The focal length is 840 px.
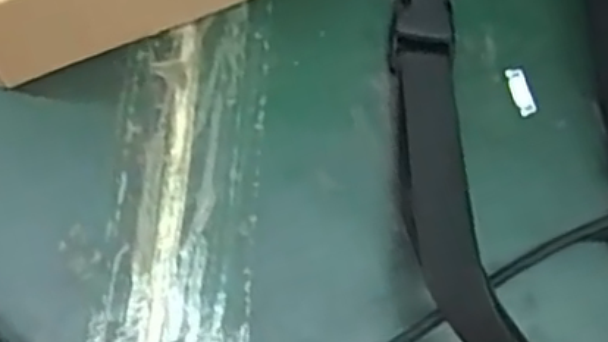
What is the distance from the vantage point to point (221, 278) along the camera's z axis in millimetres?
362

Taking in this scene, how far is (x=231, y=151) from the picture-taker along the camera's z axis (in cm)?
38.1

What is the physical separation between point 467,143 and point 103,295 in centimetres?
17.8

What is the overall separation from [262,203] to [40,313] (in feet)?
0.345

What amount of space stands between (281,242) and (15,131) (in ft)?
0.420

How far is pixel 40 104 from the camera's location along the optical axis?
1.250 ft

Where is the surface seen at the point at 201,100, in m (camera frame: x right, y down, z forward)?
(-0.047, -0.032, 0.387)

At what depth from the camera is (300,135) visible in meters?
0.389

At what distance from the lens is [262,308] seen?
36.1cm

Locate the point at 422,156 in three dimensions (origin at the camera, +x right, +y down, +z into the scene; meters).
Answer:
(0.054, -0.007, 0.388)

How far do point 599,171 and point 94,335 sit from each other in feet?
0.789

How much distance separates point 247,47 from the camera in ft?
1.308

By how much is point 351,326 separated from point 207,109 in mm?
118

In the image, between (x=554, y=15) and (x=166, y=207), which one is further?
(x=554, y=15)

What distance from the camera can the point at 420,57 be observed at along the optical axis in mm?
399

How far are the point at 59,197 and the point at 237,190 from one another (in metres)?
0.077

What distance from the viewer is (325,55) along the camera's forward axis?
40.2 cm

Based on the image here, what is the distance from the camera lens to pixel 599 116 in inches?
15.86

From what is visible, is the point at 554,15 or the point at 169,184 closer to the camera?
the point at 169,184

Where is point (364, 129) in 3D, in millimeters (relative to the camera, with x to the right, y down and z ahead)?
(28, -19, 393)
